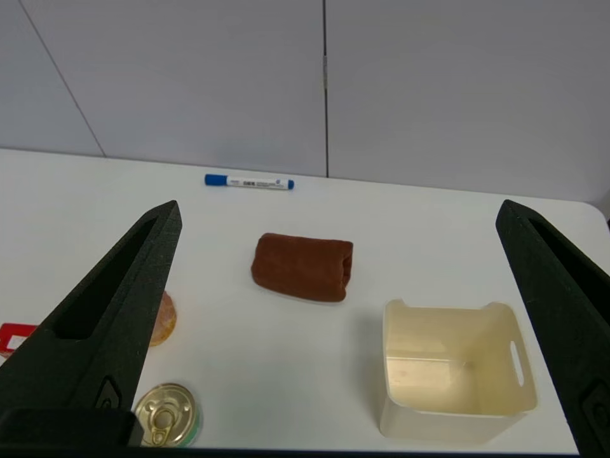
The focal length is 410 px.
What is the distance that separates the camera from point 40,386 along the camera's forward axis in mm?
63

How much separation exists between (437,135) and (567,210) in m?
0.226

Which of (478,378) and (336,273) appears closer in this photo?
(478,378)

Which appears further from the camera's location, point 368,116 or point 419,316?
point 368,116

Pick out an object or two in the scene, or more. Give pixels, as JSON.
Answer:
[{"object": "bun", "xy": [164, 318]}]

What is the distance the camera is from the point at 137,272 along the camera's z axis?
0.089 meters

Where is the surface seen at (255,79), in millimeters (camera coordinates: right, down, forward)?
(-66, -200, 552)

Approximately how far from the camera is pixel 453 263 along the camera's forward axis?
0.549m

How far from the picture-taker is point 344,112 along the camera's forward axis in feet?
1.853

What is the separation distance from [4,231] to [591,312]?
766 mm

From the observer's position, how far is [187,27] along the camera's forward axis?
51.3cm

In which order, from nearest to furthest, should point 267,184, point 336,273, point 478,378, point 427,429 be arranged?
point 427,429 < point 478,378 < point 336,273 < point 267,184

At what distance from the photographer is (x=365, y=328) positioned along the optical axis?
497 millimetres

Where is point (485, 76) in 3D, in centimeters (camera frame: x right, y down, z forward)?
(21.2, -17.9, 48.4)

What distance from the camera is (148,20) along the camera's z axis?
518 millimetres

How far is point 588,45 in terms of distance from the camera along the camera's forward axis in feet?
1.433

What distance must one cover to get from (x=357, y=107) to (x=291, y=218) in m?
0.183

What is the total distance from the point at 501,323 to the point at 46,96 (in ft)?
2.362
